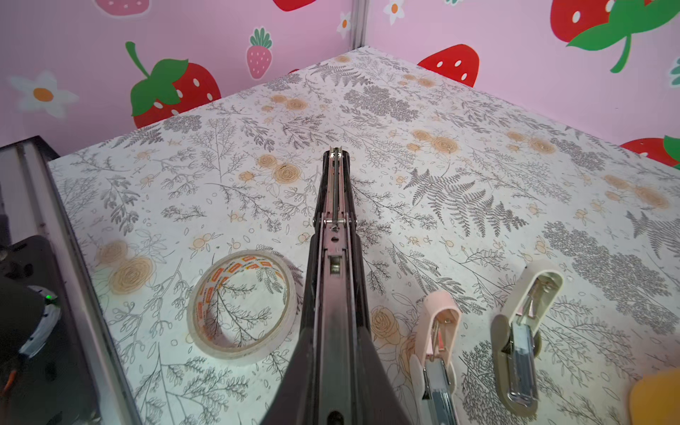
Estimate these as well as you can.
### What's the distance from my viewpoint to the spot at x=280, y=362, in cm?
Approximately 20 cm.

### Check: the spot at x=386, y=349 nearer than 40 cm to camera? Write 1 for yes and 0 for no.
1

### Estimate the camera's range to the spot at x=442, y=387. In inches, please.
It's roughly 7 in from the lens.

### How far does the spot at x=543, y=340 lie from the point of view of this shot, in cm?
About 22 cm.

